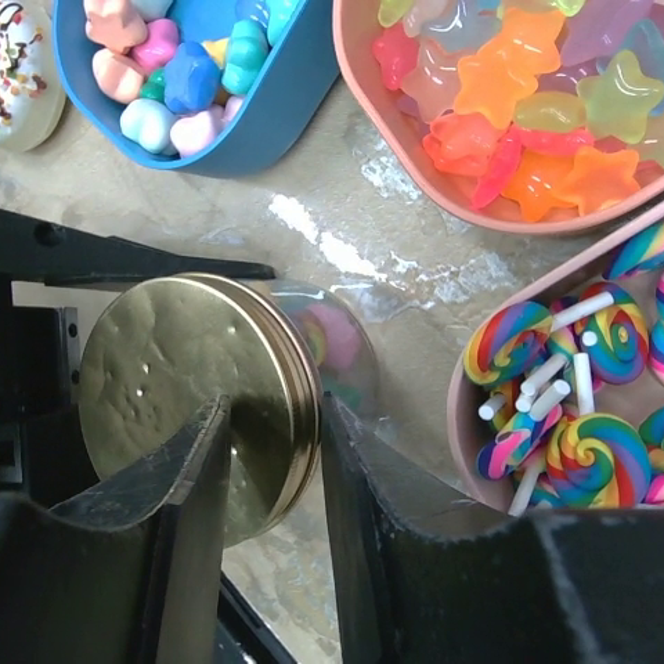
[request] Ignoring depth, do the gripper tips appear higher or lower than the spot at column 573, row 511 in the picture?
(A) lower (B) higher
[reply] B
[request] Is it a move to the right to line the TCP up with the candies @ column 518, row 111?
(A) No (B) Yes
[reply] B
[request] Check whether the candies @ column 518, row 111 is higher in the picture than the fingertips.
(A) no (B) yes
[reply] B
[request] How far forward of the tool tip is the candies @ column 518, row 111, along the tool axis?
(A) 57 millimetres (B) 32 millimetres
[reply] A
